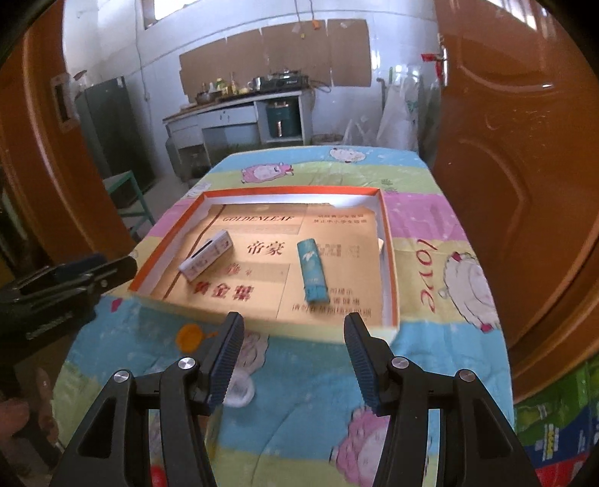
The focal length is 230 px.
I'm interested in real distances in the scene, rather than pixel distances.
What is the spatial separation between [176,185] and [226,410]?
8.249 ft

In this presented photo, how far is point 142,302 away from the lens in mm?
234

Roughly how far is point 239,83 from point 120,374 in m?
2.33

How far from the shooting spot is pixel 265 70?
1.65 meters

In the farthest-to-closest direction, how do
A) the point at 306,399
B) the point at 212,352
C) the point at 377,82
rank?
the point at 377,82 → the point at 306,399 → the point at 212,352

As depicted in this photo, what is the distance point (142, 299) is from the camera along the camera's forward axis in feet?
0.73

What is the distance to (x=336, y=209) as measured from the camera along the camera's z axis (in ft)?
1.13

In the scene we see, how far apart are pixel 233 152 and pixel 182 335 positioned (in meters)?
2.03

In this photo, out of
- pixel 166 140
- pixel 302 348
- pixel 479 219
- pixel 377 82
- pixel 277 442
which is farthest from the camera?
pixel 166 140

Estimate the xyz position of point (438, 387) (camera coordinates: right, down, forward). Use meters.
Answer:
(0.050, 0.050, 0.060)

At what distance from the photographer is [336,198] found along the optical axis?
34.9cm

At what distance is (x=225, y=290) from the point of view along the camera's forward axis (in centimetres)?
25.3

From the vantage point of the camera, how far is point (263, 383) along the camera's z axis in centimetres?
17.2

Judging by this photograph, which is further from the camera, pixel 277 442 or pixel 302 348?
pixel 302 348

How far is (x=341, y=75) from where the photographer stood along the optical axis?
1584mm

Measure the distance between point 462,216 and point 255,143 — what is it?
1.72 meters

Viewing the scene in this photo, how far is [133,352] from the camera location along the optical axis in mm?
194

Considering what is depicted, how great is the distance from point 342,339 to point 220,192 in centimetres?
31.2

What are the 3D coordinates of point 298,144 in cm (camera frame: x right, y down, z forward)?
(-0.4, -75.4, 168.5)

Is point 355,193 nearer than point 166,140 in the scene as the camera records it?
Yes

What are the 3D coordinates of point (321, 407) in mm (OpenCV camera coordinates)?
(18, 128, 152)

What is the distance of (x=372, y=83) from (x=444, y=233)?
74.51 inches

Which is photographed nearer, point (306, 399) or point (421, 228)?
point (306, 399)
